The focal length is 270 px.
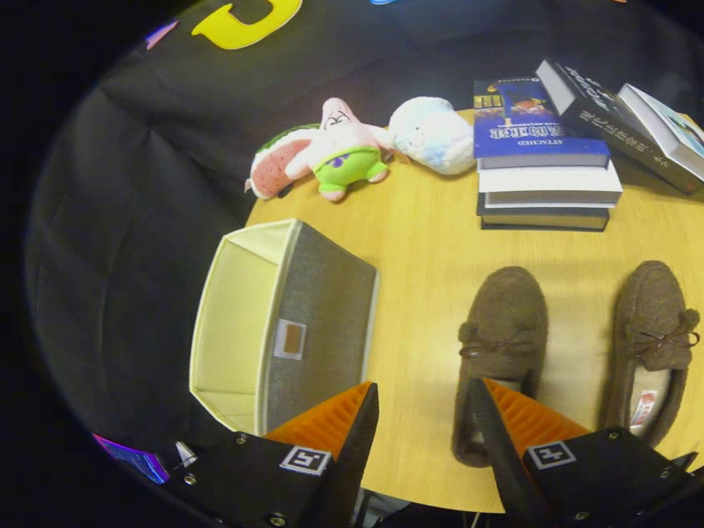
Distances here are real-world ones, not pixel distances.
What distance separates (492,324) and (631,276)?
162 mm

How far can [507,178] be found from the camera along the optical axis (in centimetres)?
26.4

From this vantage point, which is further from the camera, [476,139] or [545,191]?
[476,139]

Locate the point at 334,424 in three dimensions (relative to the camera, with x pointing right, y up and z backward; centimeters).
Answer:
(-1.2, -7.6, -9.7)

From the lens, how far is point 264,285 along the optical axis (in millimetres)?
454

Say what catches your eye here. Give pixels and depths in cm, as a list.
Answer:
- wooden table (423, 248): 37.8 cm
- grey fabric storage box (322, 324): 29.7 cm

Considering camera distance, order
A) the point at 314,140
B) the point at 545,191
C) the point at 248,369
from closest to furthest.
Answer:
1. the point at 545,191
2. the point at 248,369
3. the point at 314,140

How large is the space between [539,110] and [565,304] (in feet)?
0.970

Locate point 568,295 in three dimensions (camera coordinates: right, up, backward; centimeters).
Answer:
(23.8, -4.0, -23.4)

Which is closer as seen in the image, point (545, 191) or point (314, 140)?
point (545, 191)

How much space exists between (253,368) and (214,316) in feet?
0.373

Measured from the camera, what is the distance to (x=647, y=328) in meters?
0.122

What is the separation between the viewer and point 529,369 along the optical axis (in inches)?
7.26

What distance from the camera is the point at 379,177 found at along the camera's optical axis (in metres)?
0.487

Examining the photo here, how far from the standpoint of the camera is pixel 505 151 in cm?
24.9

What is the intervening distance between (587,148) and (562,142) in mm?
31

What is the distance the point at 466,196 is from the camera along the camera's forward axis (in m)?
0.370

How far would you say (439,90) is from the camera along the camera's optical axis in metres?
0.512
